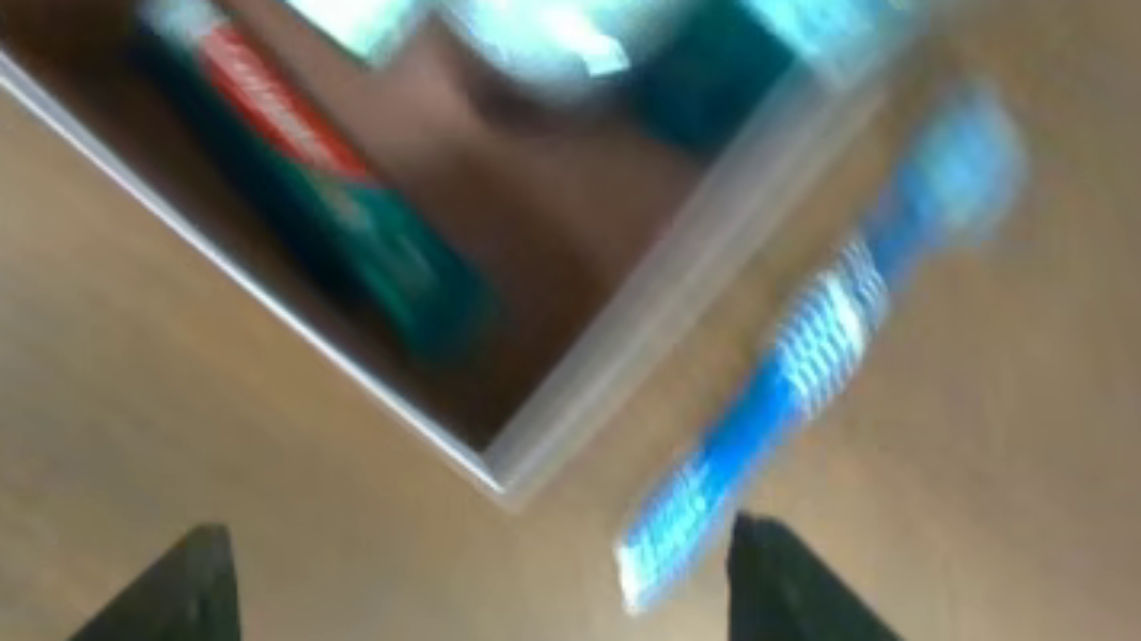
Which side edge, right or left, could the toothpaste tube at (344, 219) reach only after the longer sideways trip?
right

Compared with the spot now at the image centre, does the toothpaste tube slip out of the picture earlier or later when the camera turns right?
earlier

